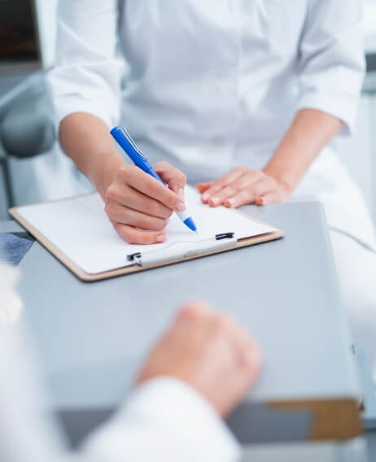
1. Sanity check: how long is the clipboard clip at (183, 250) really?
A. 113 mm
B. 248 mm
A.
2. What is the longest dimension of the clipboard?
A. 281 mm
B. 501 mm
A.
3. How far should the jaws open to grab the pen cap, in mm?
15 mm
4. What is the distance between the camera and the clipboard clip at (183, 250)?
A. 1855 mm
B. 7067 mm
C. 950 mm
D. 3620 mm
C.
